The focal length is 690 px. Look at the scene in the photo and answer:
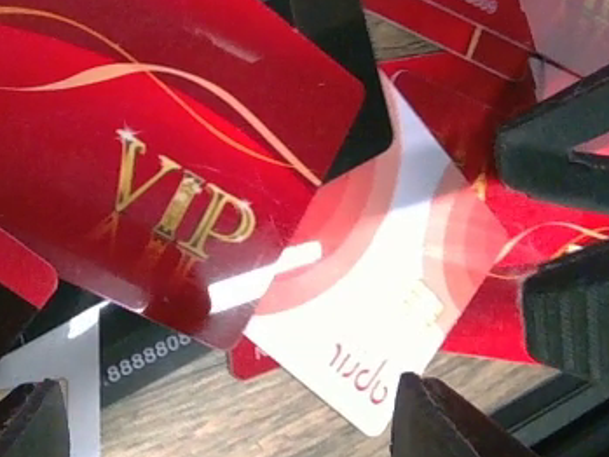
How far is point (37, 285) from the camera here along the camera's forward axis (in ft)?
0.319

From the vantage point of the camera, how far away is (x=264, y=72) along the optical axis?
0.372 feet

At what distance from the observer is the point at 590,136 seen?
5.66 inches

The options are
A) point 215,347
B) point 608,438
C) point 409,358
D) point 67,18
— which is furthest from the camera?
point 608,438

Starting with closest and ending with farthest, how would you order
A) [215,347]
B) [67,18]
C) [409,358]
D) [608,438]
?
[67,18], [215,347], [409,358], [608,438]

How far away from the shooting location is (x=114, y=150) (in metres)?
0.101

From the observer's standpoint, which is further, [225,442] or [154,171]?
[225,442]

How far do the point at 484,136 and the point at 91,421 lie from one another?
0.319 feet

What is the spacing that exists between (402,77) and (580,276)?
0.167ft

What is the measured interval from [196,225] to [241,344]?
0.084 feet

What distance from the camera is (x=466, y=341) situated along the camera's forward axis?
0.528ft

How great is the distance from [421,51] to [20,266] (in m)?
0.085

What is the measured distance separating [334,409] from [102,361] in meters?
0.052

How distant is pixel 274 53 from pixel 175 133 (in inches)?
0.89

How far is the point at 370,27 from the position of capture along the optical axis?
126mm

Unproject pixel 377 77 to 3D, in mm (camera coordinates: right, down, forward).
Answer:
(13, -28, 128)

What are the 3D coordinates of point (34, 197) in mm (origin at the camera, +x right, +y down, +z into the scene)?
(-39, -4, 95)

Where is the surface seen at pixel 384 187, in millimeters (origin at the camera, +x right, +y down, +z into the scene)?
(15, -8, 136)

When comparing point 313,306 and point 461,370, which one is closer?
point 313,306

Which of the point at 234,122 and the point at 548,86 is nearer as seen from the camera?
the point at 234,122

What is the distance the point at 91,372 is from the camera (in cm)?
10.9

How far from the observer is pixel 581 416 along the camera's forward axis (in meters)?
0.198

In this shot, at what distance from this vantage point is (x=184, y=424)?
0.123m
